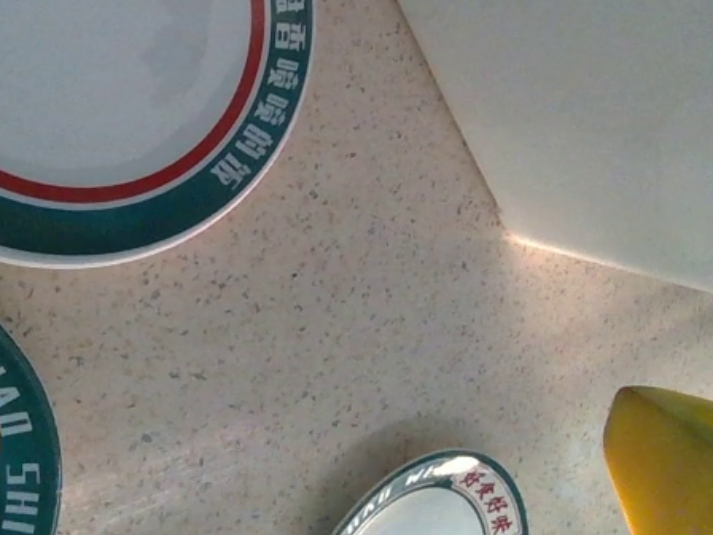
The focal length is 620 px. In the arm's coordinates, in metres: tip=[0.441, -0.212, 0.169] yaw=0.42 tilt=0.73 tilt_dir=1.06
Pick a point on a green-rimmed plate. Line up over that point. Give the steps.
Green-rimmed plate: pixel (449, 513)
Spot straight below the gripper: (61, 271)
Gap right in the image ≈ 0.211 m
Gap up in the image ≈ -0.163 m
Image right, in the arm's axes = (cos(yaw), sin(yaw)) = (cos(0.42), sin(0.42)) = (0.913, 0.408)
Image up, in the arm's axes = (-sin(yaw), cos(yaw)) = (-0.408, 0.913)
Move = gap right × image right + gap up × image up = 0.211 × (0.913, 0.408) + (-0.163) × (-0.408, 0.913) = (0.259, -0.063) m
Target = tip + move = (0.441, -0.212) + (0.259, -0.063) = (0.700, -0.275) m
Length of the move = √(0.259² + (-0.063)²) = 0.267 m
Lined up before moving (within 0.02 m)? 0.267 ≥ 0.02, so no
